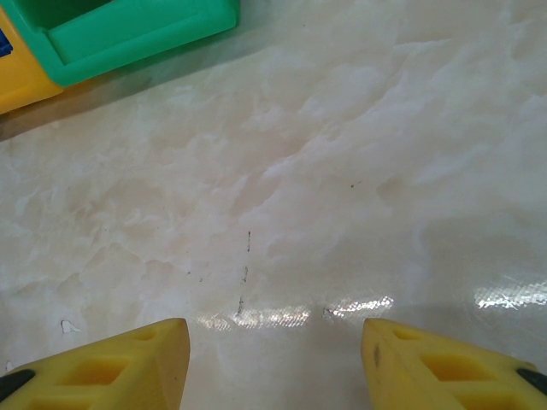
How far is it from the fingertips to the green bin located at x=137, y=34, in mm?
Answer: Around 166 mm, I'd say.
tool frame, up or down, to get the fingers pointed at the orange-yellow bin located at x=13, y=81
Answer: It's up.
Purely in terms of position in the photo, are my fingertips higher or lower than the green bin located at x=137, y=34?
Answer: In the photo, the fingertips appear lower than the green bin located at x=137, y=34.
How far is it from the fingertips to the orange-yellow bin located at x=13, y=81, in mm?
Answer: Around 230 mm, I'd say.
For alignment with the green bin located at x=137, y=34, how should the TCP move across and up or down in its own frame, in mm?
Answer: Shift 71 mm left and 79 mm up.
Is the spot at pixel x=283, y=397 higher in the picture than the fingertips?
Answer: No.
